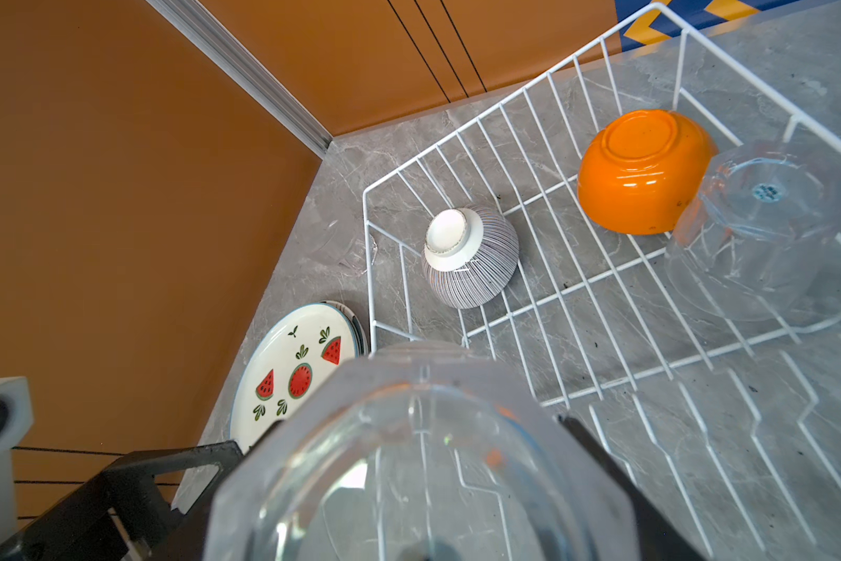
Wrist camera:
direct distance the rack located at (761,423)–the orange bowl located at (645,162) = 19 cm
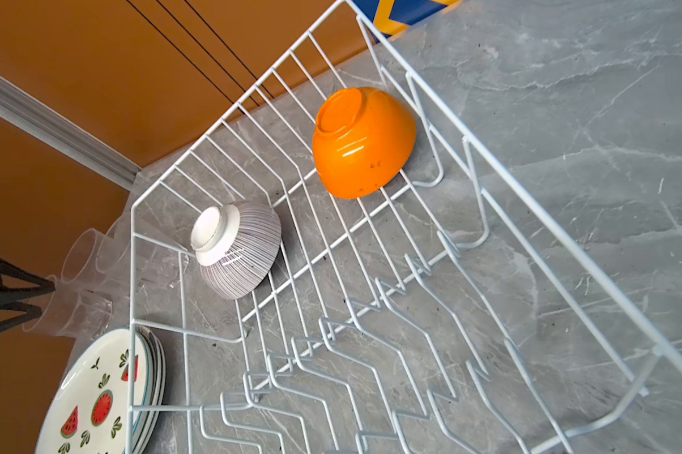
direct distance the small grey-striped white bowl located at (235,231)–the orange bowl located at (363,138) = 16 cm
